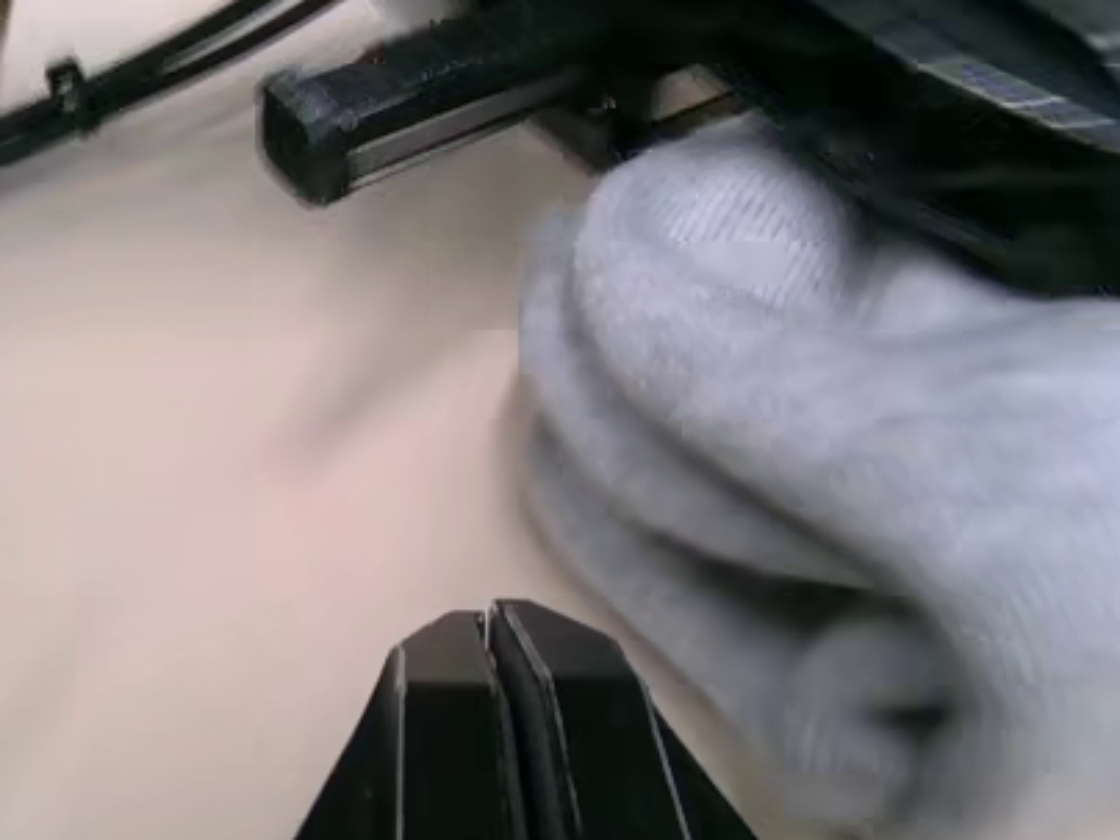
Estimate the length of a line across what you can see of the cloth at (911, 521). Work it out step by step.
Real span: about 4.8 cm
Opposite edges: (803, 817), (997, 289)
Span in the image = sqrt((997 - 803)^2 + (817 - 289)^2) = 563 px
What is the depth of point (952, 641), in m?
0.076
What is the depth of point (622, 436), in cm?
10.5
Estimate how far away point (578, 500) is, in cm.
12.1
